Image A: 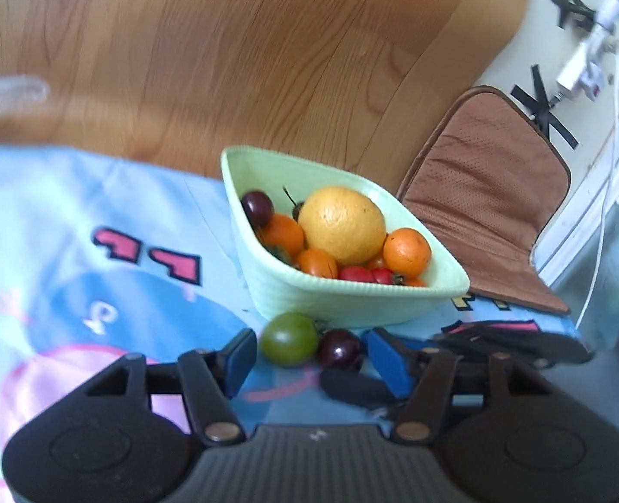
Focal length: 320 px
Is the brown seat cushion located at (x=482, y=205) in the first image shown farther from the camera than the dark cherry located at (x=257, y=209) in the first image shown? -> yes
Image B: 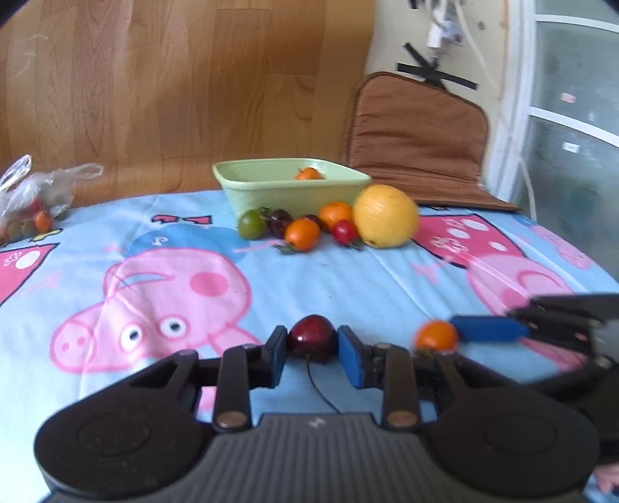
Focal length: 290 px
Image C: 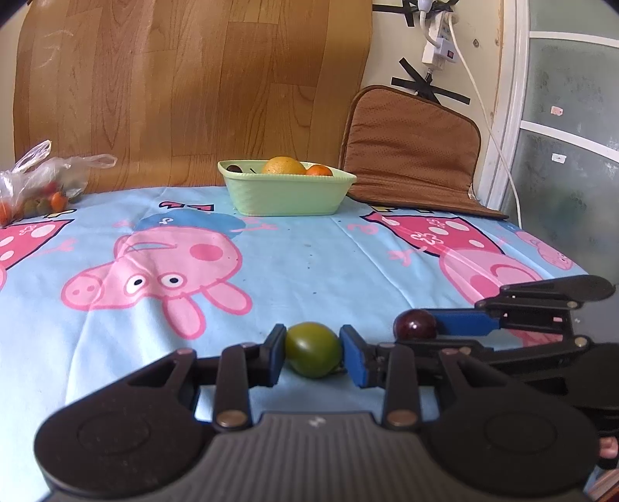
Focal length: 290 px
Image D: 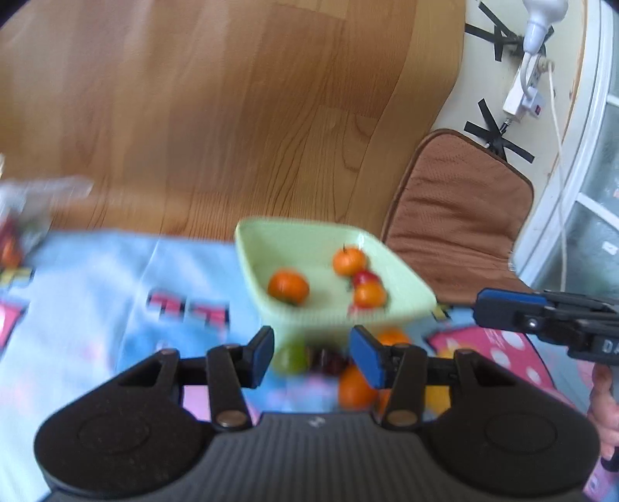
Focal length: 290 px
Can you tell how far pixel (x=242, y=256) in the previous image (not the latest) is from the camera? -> around 9.9 inches
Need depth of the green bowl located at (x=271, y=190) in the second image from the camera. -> around 10.7 inches
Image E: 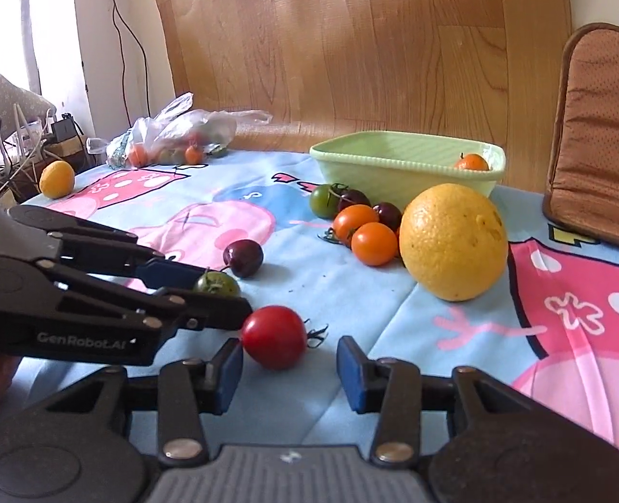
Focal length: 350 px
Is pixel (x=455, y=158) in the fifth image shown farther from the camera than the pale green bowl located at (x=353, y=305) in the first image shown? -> yes
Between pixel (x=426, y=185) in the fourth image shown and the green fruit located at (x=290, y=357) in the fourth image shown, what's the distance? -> around 13.9 inches
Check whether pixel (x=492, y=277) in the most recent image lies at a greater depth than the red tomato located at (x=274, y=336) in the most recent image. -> yes
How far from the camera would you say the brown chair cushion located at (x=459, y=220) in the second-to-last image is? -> around 18.8 inches
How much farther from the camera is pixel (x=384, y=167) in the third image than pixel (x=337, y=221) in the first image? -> 14.2 inches
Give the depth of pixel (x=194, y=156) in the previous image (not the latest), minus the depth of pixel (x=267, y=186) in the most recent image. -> -2.7 inches
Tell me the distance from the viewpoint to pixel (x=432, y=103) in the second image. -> around 19.3 inches
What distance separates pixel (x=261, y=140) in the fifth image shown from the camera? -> around 23.6 inches
